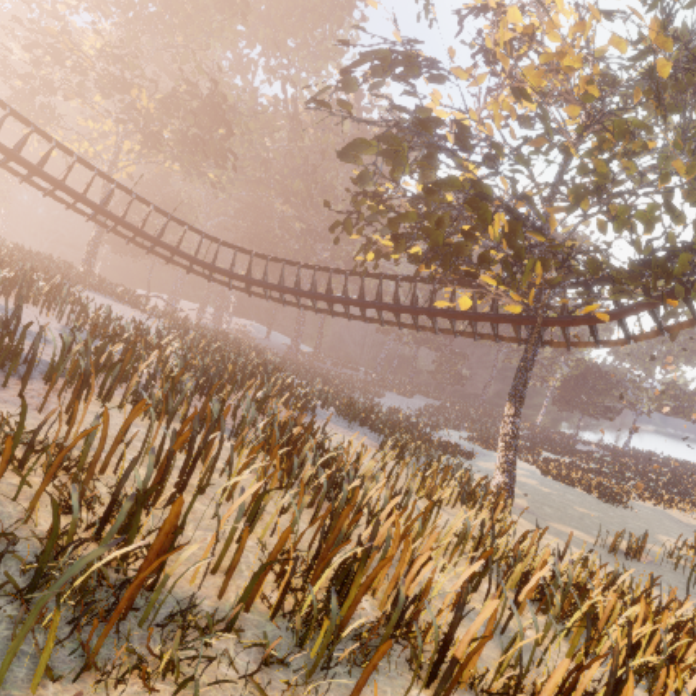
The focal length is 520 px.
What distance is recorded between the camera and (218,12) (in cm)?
4244

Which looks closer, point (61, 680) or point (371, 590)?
point (61, 680)

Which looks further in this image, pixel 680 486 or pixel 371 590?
pixel 680 486

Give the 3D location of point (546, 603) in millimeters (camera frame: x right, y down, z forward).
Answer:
(3528, 4555, 8731)

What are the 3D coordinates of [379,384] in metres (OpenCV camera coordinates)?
(4.52, 5.61, 72.93)

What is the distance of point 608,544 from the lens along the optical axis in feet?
65.0

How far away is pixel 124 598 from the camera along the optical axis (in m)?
3.13

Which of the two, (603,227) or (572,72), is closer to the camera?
(603,227)

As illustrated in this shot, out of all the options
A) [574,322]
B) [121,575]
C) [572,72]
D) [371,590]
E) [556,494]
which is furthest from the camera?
[556,494]

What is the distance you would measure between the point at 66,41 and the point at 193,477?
112 ft

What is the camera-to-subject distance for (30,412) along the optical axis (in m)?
7.34

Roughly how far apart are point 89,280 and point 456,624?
38812mm

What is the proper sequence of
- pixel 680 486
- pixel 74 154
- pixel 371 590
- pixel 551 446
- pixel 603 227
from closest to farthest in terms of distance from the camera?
pixel 371 590
pixel 603 227
pixel 74 154
pixel 680 486
pixel 551 446

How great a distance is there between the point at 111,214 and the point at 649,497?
3419 centimetres

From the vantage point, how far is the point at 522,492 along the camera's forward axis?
25224 millimetres

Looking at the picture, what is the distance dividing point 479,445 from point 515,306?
22.0 m

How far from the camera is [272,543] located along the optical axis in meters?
6.65

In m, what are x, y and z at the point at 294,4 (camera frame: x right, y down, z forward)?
(-5.16, -33.03, 56.30)

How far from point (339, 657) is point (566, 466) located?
38225mm

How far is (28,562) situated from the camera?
393 centimetres

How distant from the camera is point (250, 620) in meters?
4.61

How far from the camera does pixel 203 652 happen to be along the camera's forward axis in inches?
148

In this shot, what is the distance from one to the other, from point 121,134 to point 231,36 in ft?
39.5
